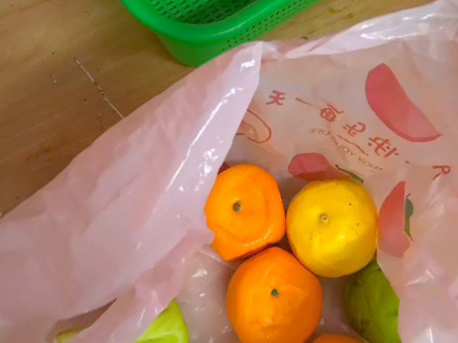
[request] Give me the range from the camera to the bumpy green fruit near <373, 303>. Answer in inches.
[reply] 13.2 in
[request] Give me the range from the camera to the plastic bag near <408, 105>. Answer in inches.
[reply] 9.8 in
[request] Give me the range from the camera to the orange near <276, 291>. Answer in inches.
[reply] 13.1 in
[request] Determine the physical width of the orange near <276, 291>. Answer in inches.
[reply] 2.8 in
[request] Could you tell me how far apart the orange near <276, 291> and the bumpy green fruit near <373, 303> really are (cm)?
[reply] 7.4 cm
